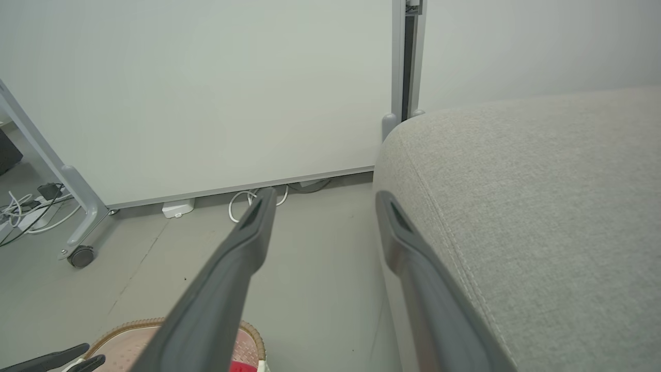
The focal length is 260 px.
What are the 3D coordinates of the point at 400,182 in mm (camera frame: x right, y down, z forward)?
(96, -3, 335)

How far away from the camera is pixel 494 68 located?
635 mm

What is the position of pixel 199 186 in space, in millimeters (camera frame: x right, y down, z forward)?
(-405, 5, 793)

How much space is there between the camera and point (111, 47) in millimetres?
548

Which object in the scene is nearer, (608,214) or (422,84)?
(608,214)

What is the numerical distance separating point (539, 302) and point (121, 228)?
1076mm

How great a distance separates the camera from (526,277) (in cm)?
17.2

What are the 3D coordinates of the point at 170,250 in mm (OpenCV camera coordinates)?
(-455, 192, 720)

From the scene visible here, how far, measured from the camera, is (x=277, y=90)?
2.082ft

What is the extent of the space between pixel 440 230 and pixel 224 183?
70.7 cm

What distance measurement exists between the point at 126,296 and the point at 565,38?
1.27 meters

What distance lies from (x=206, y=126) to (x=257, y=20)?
30.0 cm

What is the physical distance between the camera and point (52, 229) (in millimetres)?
876

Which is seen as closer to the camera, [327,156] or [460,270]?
[460,270]

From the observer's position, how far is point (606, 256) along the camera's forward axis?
0.16 meters

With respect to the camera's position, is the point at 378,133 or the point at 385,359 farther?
the point at 378,133

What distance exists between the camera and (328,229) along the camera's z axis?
0.71 metres

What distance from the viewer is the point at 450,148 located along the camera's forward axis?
312 millimetres

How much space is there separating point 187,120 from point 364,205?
550 mm

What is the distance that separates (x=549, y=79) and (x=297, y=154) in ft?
2.39

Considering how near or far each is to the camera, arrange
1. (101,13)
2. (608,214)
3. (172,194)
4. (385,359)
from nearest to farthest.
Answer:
(608,214) → (385,359) → (101,13) → (172,194)

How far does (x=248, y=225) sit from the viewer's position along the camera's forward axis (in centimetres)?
8.7

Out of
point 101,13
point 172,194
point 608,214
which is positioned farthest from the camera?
point 172,194
